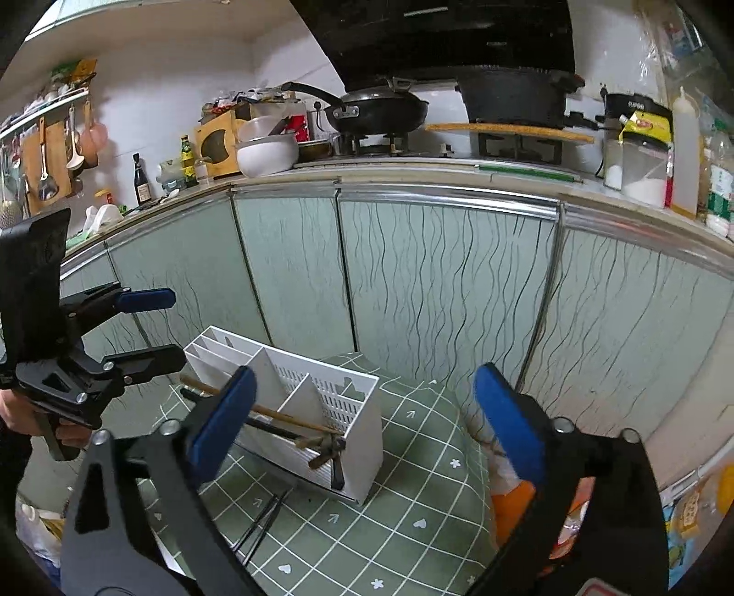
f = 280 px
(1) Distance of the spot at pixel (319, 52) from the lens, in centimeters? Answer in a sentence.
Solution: Relative to the camera, the spot at pixel (319, 52) sits at a depth of 95.7 cm.
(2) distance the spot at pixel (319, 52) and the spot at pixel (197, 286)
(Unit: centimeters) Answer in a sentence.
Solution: The estimated distance from the spot at pixel (197, 286) to the spot at pixel (319, 52) is 117.0 cm.
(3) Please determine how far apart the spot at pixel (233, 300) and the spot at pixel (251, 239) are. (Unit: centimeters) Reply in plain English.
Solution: Straight-line distance, the spot at pixel (233, 300) to the spot at pixel (251, 239): 23.6 cm.
